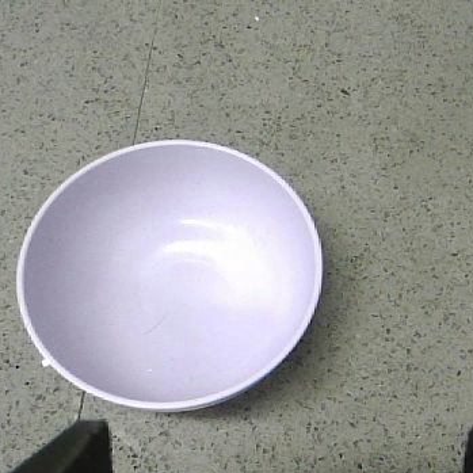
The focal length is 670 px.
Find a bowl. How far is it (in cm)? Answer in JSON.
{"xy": [171, 271], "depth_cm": 34.8}
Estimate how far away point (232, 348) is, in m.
0.327
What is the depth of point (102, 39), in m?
0.432
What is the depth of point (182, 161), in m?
0.330
